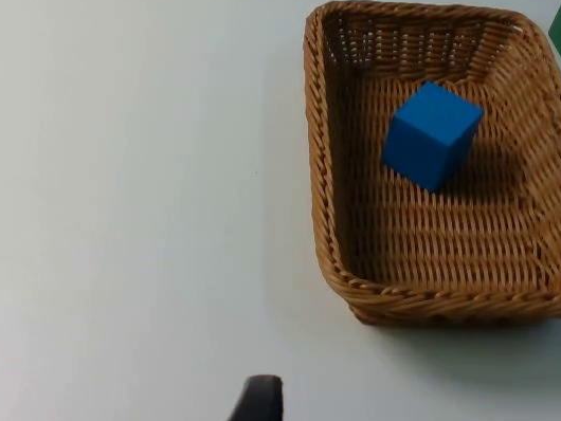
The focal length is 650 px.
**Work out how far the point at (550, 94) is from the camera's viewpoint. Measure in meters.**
It's about 0.509 meters away.

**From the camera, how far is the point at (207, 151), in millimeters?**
Its depth is about 535 millimeters.

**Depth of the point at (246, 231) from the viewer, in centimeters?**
48.6 centimeters.

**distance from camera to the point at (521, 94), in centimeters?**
Approximately 54.6 centimeters.

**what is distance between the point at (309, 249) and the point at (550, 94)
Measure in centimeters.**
It comes to 22.3 centimeters.

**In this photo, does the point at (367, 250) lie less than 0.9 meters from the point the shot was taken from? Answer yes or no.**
yes

